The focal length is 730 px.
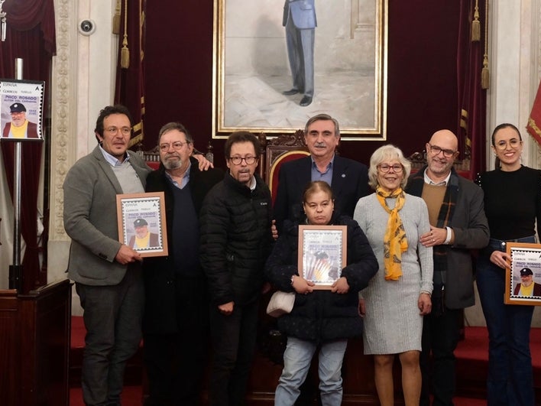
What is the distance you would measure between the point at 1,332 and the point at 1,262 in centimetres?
330

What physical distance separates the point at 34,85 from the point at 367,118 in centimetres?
346

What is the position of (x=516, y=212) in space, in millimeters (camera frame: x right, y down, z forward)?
(1308, 53, 3861)

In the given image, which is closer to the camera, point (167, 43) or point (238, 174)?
point (238, 174)

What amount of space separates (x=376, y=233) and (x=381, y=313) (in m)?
0.41

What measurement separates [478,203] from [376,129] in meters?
3.01

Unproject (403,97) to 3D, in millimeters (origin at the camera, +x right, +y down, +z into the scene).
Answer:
(1256, -993, 6844)

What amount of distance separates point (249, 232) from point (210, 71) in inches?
140

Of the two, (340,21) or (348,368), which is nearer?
(348,368)

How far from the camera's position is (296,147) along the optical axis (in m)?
6.28

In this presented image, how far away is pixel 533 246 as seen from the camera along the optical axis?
3.74 metres

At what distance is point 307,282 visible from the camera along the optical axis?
3.50 metres

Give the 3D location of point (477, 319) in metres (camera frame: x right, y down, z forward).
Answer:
(1.79, 1.01, 6.27)

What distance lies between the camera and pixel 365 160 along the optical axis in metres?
6.82

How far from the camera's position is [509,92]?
6.27m

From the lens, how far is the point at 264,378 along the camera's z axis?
4270 mm

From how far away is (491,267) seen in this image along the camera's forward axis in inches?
154

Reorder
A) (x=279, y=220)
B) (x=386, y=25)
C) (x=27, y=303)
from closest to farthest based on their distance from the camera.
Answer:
(x=27, y=303) → (x=279, y=220) → (x=386, y=25)

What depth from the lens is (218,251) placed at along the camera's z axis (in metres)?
3.63

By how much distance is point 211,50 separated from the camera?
6.95 meters

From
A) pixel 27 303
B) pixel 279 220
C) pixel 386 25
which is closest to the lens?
pixel 27 303

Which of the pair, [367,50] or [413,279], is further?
[367,50]

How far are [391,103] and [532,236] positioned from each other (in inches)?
125
